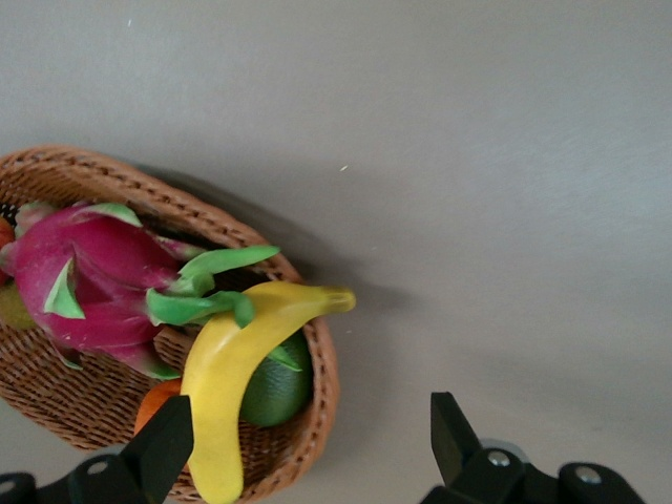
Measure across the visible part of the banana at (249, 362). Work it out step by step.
Physical size ≈ 13.9 cm
Endpoints: (189, 464), (297, 284)
Size in the image = √((297 − 189)² + (464 − 284)²) = 210 px
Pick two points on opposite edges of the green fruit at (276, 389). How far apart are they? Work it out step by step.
Physical size ≈ 6.2 cm
Endpoints: (244, 418), (310, 360)
Size in the image = √((310 − 244)² + (418 − 360)²) = 88 px
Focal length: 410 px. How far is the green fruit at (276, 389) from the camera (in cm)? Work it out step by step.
Distance from the camera = focal length × physical size / size in the image = 410 × 6.2 / 88 = 28.9 cm
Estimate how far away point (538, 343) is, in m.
0.32
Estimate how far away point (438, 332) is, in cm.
32.8
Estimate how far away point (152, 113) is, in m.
0.34
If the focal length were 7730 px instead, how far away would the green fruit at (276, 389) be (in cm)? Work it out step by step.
Distance from the camera = focal length × physical size / size in the image = 7730 × 6.2 / 88 = 544.6 cm
